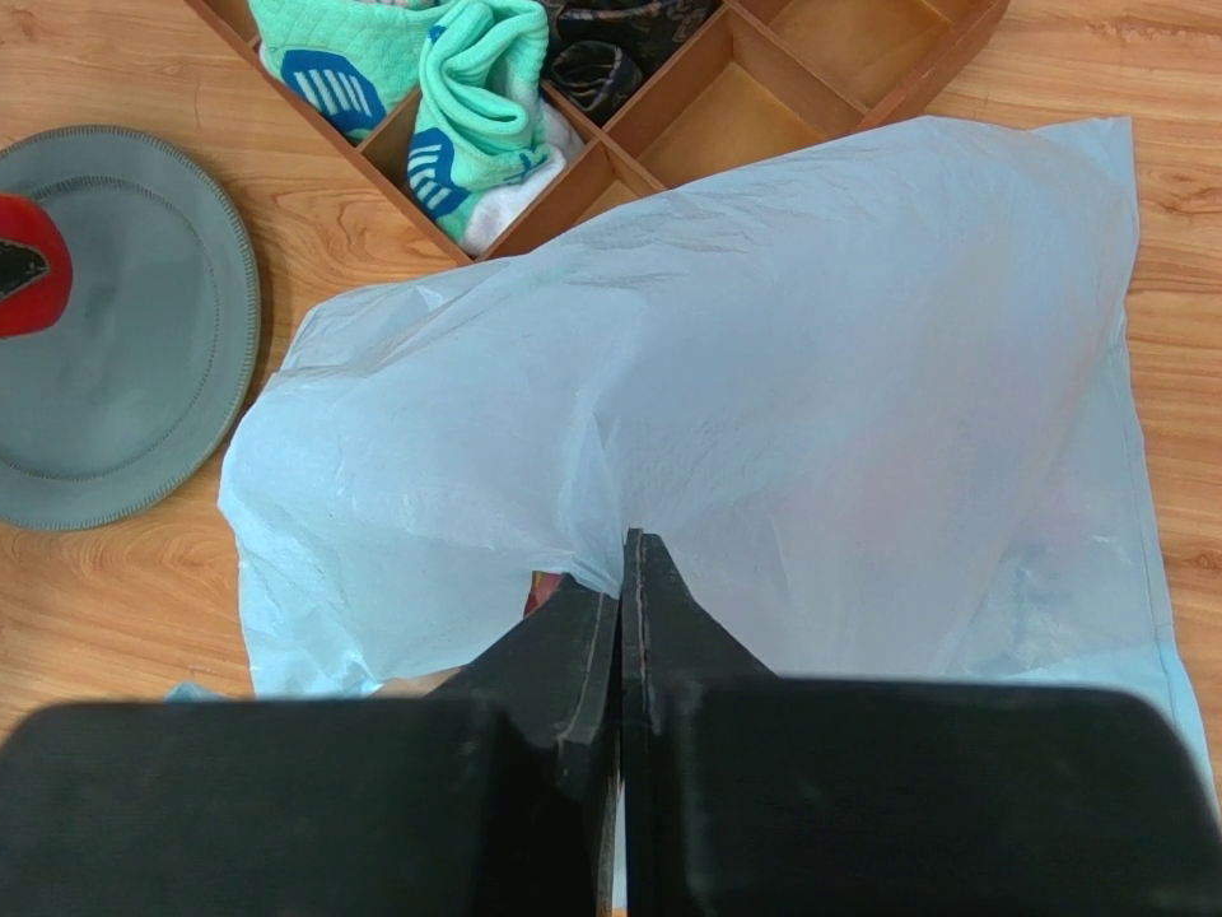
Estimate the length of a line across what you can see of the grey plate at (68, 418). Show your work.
True size ≈ 21.9 cm
Edges: (17, 525), (159, 139)
Size in pixels = √((159 - 17)² + (525 - 139)²) = 411 px
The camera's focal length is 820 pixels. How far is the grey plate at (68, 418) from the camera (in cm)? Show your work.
Depth = focal length · true size / size in pixels = 820 · 21.9 / 411 = 43.7 cm
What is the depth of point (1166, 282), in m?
0.378
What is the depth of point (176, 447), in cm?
42.7
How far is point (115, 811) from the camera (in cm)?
3.2
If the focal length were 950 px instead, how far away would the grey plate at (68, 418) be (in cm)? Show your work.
Depth = focal length · true size / size in pixels = 950 · 21.9 / 411 = 50.6 cm
